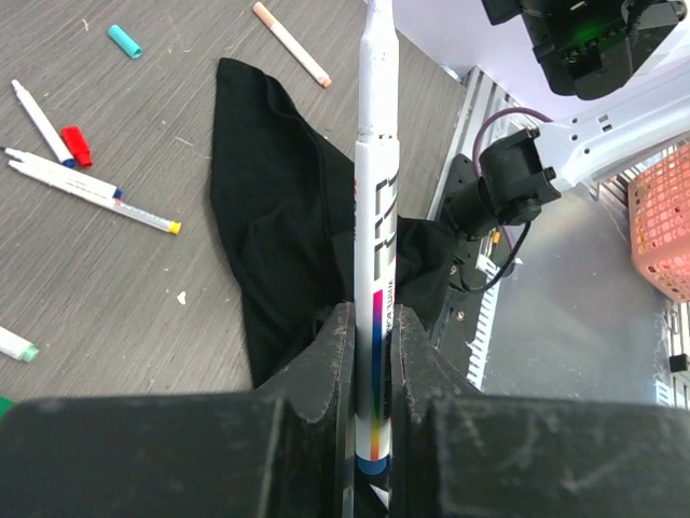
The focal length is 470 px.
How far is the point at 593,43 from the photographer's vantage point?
24.4 cm

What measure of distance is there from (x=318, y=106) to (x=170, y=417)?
0.547 m

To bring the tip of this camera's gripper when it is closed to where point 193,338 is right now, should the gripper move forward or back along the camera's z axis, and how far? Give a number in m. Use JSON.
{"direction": "forward", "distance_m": 0.238}

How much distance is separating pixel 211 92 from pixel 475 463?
50.5 centimetres

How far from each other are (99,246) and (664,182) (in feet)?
2.830

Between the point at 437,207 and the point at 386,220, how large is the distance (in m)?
0.489

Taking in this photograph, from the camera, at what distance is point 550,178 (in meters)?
0.454

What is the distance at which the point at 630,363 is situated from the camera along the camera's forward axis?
668mm

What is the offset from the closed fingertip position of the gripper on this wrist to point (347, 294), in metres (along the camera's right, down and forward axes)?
(-0.004, 0.012, 0.261)

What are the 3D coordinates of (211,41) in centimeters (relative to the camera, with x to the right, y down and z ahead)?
(-14.0, -23.1, 50.4)

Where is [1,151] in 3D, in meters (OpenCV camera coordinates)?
(-0.260, -0.081, 0.369)

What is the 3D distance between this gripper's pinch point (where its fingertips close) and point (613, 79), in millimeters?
228

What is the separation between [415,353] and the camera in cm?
9.9

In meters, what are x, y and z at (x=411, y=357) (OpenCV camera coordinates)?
(0.014, 0.021, 0.097)

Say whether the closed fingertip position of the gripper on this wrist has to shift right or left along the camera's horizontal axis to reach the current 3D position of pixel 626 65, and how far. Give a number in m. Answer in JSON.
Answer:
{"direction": "right", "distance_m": 0.154}

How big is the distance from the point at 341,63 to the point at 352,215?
0.230 m

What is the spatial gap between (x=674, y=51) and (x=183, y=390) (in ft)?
1.354

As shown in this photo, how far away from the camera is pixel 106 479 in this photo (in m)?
0.032

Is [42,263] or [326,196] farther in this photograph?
[326,196]

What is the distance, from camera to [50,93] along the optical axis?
0.403 m

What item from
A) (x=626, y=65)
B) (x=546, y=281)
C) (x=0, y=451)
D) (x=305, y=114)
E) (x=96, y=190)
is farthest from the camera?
(x=546, y=281)

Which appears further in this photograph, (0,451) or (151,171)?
(151,171)

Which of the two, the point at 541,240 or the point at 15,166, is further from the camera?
the point at 541,240

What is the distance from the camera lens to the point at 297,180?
476mm

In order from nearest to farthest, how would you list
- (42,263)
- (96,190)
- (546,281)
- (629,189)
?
1. (42,263)
2. (96,190)
3. (546,281)
4. (629,189)

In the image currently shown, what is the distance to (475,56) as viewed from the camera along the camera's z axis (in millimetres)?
731

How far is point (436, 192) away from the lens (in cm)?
59.2
